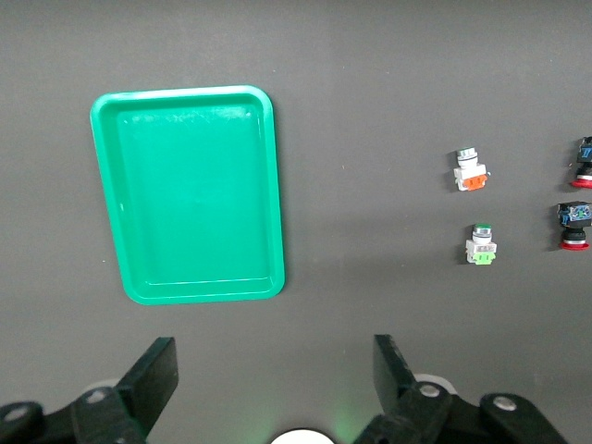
Is the spot at (x=473, y=207) less than 55 inches away from where the picture was taken? Reply YES or NO. Answer: YES.
Compare the spot at (x=164, y=368) with the green tray at (x=189, y=194): which one is closer to the camera? Answer: The spot at (x=164, y=368) is nearer.
Which one is more distant from the lens: the spot at (x=37, y=422) or the spot at (x=311, y=25)? Answer: The spot at (x=311, y=25), it's more distant.
How far apart are the green tray at (x=189, y=194) and the spot at (x=473, y=207) in real space, point to point? Answer: About 18.1 inches apart.
How far back from the lens is the spot at (x=279, y=103)? Answer: About 21.2 inches.
Along the viewing direction, how far away is the spot at (x=274, y=228)? Answer: That's 22.0 inches.
depth of the spot at (x=358, y=285) Answer: That's 24.3 inches.
